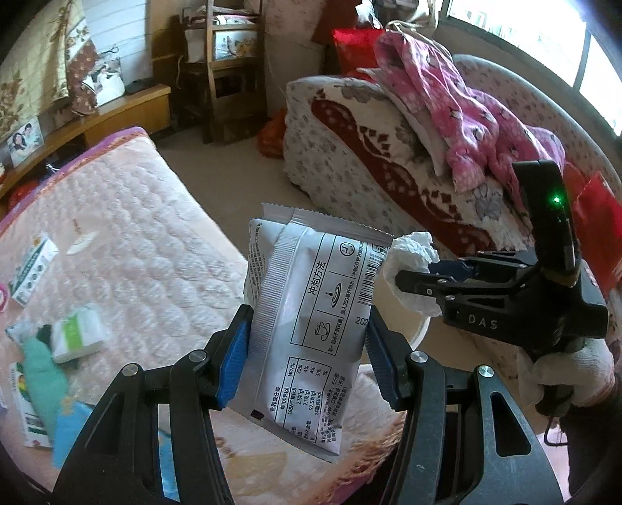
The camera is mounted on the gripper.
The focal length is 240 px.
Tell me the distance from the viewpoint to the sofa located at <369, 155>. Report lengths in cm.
About 61.2 cm.
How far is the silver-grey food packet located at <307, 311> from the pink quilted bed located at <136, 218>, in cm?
My estimate is 32.4 cm.
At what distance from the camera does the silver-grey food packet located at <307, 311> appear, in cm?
Approximately 10.2 cm.
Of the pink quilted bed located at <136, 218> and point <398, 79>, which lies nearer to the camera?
The nearer one is the pink quilted bed located at <136, 218>.
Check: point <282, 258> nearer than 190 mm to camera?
yes
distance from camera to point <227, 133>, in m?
About 1.201 m.
